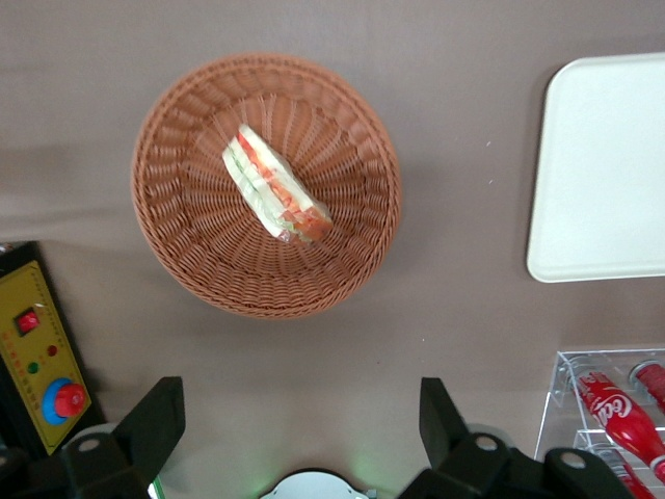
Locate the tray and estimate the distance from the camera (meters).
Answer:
[604, 167], 0.477 meters

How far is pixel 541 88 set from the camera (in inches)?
17.59

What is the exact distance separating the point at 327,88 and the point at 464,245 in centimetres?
25.9

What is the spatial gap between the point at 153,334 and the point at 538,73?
0.585 m

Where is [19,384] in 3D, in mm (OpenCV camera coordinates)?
(-365, 149, 463)

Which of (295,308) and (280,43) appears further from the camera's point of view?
(295,308)

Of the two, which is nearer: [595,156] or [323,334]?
[595,156]

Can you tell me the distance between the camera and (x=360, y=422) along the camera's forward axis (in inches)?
24.53

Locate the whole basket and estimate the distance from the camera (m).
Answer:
(167,229), 0.470 m

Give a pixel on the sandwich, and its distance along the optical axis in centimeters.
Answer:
[275,185], 38.6 centimeters

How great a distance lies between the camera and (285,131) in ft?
1.485

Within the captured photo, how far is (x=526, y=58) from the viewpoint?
436mm

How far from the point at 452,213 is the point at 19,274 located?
20.85 inches

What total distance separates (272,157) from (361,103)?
103mm

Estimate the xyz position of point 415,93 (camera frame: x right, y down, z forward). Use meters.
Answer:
(0.089, -0.181, 0.448)

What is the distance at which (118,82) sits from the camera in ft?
1.456

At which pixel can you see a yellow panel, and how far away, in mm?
[36, 353], 493 mm

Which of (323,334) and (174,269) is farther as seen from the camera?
(323,334)

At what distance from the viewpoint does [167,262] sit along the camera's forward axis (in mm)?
467

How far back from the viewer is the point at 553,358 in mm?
580

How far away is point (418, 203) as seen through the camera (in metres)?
0.495
